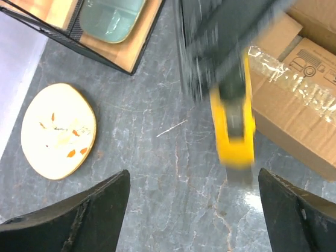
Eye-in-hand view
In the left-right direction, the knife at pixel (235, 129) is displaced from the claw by 2.4 centimeters right.
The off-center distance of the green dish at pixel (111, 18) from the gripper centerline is 16.5 centimeters left.
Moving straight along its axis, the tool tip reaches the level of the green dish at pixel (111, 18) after 40.9 centimeters.
